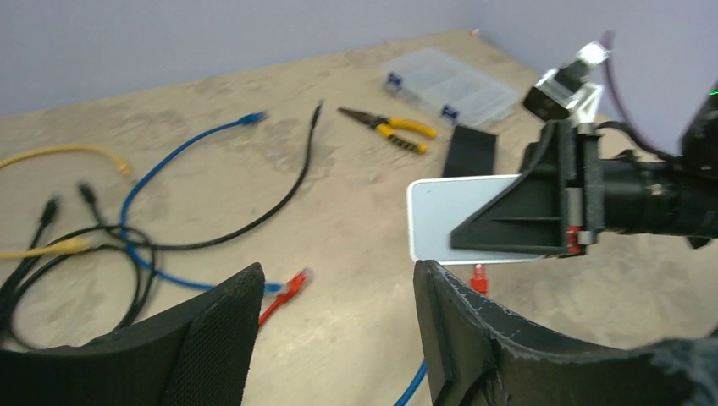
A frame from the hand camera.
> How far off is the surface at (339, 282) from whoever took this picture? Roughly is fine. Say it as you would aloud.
Thirty-eight centimetres.
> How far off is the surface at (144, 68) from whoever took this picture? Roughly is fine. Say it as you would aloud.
Fifty-seven centimetres.
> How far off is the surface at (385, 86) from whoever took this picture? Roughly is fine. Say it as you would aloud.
Sixty-five centimetres.
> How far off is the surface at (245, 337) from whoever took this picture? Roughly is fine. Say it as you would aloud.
Twelve centimetres.
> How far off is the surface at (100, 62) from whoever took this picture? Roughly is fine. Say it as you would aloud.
Fifty-four centimetres.
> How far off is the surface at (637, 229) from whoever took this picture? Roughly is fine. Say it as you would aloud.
Twenty-eight centimetres.
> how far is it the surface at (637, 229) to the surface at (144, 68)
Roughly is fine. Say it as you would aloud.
Sixty-eight centimetres.
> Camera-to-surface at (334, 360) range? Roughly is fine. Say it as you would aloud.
Thirty-three centimetres.
